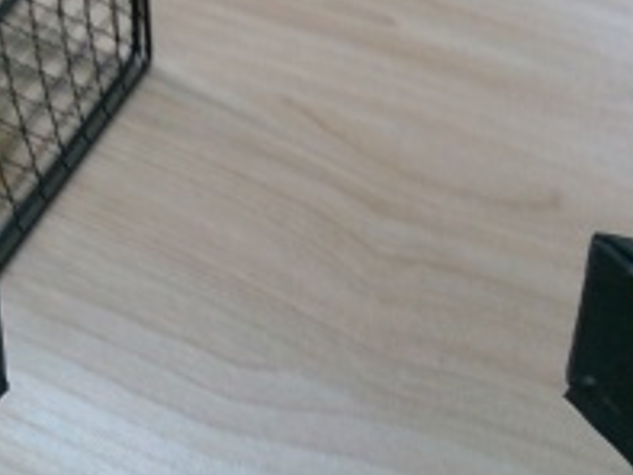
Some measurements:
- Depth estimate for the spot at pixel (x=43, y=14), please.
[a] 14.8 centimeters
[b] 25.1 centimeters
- b
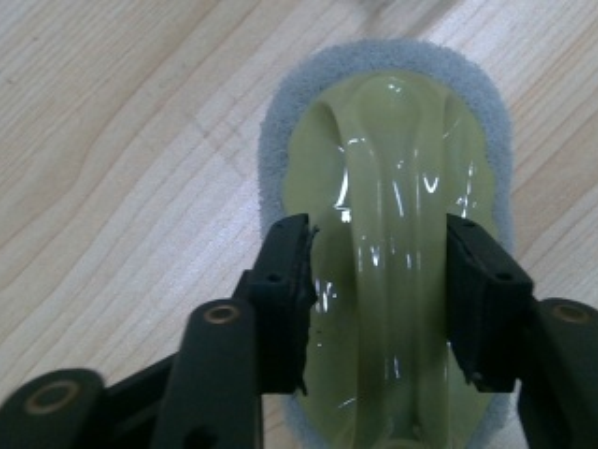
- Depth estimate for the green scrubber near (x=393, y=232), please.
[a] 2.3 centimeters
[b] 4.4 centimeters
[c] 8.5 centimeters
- c
